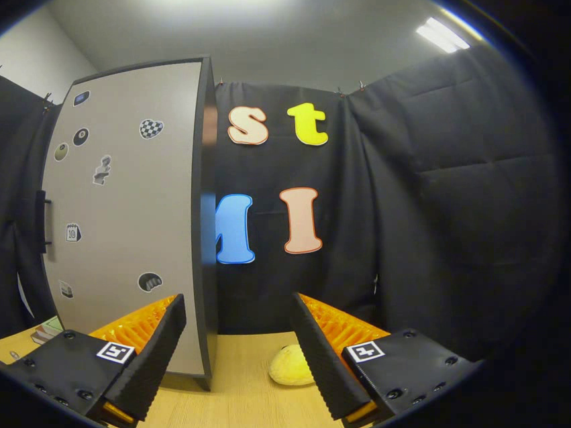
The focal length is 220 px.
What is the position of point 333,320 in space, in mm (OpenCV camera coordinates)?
(31, 70, 112)

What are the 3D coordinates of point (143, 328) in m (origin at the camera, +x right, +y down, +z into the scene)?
(-0.071, 0.071, 0.082)

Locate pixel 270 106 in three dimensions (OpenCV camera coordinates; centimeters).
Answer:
(-5.9, -69.5, 110.1)

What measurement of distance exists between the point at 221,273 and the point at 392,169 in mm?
961

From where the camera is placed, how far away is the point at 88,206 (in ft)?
0.909

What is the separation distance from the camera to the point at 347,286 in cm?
101.2

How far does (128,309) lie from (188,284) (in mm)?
144

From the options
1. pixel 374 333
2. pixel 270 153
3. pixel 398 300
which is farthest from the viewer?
pixel 270 153

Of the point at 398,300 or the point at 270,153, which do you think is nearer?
the point at 398,300

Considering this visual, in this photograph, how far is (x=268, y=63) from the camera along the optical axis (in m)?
1.118

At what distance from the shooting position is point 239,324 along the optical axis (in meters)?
0.944

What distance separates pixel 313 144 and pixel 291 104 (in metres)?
0.319

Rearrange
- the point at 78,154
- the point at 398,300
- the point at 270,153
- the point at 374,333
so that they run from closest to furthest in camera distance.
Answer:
the point at 374,333 → the point at 78,154 → the point at 398,300 → the point at 270,153

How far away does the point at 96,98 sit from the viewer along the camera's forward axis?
27.5 cm

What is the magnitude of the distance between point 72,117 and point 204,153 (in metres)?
0.346

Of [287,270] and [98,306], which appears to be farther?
[287,270]

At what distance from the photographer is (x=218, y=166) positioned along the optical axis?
3.195ft

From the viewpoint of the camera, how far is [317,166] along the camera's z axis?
3.576ft

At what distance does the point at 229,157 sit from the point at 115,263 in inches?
32.14

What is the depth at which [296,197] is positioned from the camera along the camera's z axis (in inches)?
41.10

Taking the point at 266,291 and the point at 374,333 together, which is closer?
the point at 374,333

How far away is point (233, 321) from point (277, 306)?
0.761 ft

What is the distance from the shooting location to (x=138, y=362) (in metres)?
0.052
